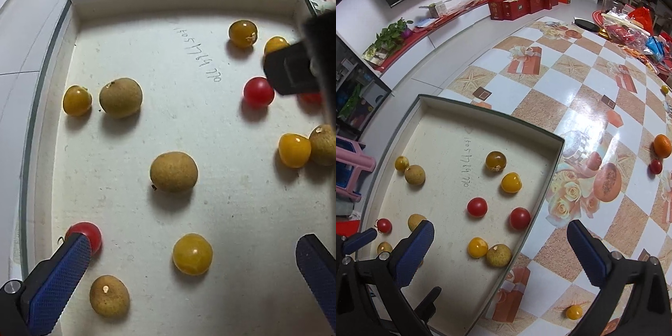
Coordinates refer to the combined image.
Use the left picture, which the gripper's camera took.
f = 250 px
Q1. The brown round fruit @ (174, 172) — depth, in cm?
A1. ~13.2 centimeters

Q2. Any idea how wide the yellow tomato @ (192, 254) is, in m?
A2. ~0.022 meters

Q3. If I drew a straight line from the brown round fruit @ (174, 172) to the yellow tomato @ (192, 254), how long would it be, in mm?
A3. ~46 millimeters

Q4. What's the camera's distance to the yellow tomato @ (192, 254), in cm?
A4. ~12.8 centimeters

